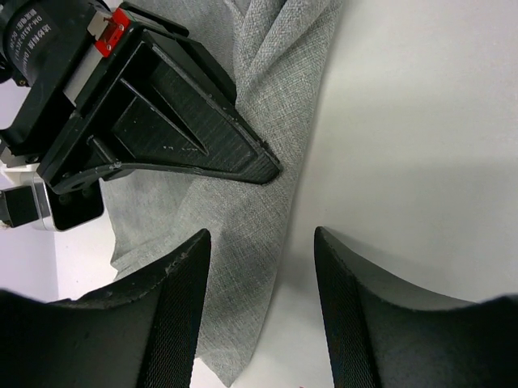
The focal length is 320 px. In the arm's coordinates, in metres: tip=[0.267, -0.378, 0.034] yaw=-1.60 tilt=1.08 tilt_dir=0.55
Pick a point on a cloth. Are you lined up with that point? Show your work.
Cloth: pixel (270, 44)
Spot straight below the gripper: (281, 231)
Error right in the picture ≈ 0.004 m
Error up in the picture ≈ 0.087 m
Picture right, in the arm's axes = (cos(yaw), sin(yaw)) = (cos(-1.60), sin(-1.60)) = (-0.029, -1.000)
Picture up, in the arm's axes = (-sin(yaw), cos(yaw)) = (1.000, -0.029)
Move = error right × picture right + error up × picture up = 0.004 × (-0.029, -1.000) + 0.087 × (1.000, -0.029) = (0.087, -0.007) m
Target = tip + move = (0.267, -0.378) + (0.087, -0.007) = (0.354, -0.385) m
Length of the move = √(0.087² + (-0.007)²) = 0.087 m
Lined up (within 0.02 m)? 0.087 ≥ 0.02, so no
